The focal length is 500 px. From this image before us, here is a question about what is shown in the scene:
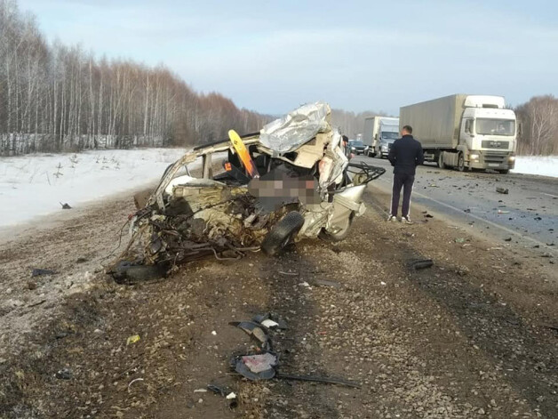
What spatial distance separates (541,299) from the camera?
205 inches

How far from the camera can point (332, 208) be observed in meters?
6.91

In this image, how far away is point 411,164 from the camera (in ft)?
32.7

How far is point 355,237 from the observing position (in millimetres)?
8234

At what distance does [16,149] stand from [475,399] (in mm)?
36353

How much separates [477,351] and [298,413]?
1665mm

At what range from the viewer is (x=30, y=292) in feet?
18.0

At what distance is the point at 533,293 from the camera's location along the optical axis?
5434 mm

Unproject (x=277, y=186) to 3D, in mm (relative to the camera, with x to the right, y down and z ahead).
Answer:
(-17, -293, 6355)

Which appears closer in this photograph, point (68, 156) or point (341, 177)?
point (341, 177)

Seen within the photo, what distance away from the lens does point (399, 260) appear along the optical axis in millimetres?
6746

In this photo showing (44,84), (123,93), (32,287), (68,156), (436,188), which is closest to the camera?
(32,287)

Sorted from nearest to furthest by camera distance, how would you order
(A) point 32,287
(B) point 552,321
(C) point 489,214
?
(B) point 552,321, (A) point 32,287, (C) point 489,214

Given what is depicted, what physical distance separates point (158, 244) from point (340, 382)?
3.08 metres

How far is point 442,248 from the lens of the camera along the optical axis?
7.61m

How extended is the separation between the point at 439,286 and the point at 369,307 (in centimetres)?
121

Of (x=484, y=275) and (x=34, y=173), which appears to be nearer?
(x=484, y=275)

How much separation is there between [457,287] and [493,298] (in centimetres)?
44

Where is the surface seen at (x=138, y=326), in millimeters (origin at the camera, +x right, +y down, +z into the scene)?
(-1233, 1019, 4391)

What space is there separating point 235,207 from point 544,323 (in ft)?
11.3

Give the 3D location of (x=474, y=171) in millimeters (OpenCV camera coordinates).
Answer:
(10357, -2029, 26641)

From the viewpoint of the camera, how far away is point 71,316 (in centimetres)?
456

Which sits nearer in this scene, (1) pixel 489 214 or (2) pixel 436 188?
(1) pixel 489 214
